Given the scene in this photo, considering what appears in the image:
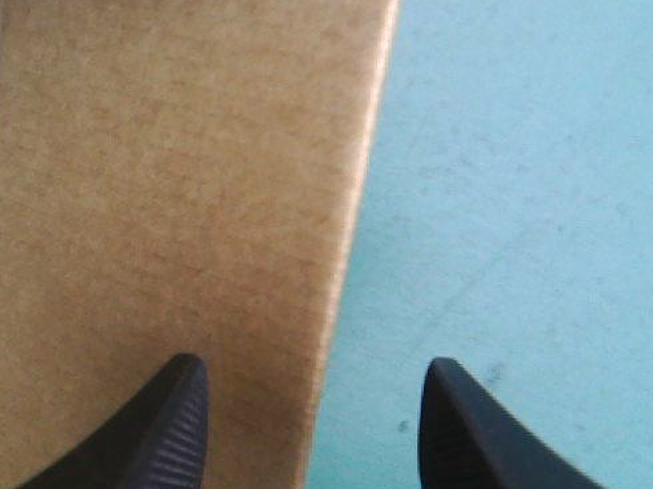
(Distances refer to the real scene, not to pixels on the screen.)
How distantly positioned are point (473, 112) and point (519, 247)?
5.0 cm

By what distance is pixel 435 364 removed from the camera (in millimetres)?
116

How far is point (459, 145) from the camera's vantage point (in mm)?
227

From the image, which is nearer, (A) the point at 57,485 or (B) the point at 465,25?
(A) the point at 57,485

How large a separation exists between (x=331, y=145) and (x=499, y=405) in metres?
0.055

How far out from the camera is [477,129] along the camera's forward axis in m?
0.227

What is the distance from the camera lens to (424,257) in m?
0.232

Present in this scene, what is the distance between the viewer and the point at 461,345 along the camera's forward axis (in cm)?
23.8

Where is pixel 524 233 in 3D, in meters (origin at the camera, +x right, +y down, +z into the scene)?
(0.070, -0.004, 0.235)

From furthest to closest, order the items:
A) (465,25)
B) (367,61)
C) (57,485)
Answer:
(465,25) → (367,61) → (57,485)

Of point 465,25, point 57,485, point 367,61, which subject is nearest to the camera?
point 57,485

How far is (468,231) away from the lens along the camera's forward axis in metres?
0.232

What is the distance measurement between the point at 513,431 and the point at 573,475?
1.2 cm

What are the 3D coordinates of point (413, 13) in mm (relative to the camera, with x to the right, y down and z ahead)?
(29, -77, 219)

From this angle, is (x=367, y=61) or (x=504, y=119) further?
(x=504, y=119)

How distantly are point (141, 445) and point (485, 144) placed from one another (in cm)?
17.4

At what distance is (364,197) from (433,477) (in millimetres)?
127

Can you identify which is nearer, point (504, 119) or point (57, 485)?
point (57, 485)

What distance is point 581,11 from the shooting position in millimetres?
225

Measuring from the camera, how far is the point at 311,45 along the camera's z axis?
0.125 metres

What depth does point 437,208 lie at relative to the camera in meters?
0.230

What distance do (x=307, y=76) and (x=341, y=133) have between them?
0.013 metres

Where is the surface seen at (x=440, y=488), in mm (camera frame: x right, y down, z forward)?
(18, 39, 107)
